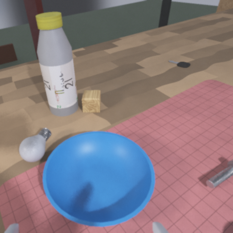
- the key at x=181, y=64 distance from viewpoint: 16.5 inches.
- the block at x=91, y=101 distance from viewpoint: 10.8 inches.
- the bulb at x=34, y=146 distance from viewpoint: 7.7 inches.
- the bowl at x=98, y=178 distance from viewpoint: 7.7 inches.
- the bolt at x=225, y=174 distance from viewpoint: 7.9 inches.
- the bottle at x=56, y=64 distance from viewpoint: 9.1 inches.
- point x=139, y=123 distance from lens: 10.8 inches.
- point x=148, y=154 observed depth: 9.0 inches.
